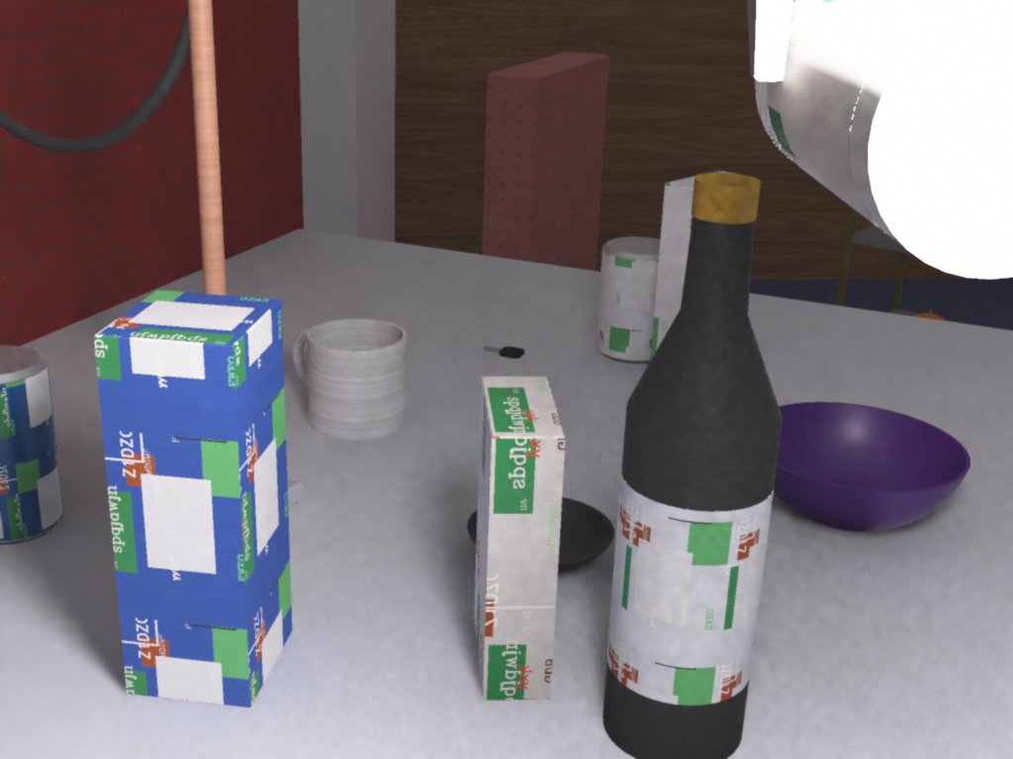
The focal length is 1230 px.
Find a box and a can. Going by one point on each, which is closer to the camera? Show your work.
Box: pixel (517, 536), depth ~ 64.8 cm
Can: pixel (627, 298), depth ~ 117.3 cm
Comparison: 64.8 < 117.3
Answer: box
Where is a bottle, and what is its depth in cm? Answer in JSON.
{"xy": [906, 121], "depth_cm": 27.5}
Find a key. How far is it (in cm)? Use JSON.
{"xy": [506, 351], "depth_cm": 120.8}
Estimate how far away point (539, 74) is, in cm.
290.6
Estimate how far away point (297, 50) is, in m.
1.557
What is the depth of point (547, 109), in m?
2.953
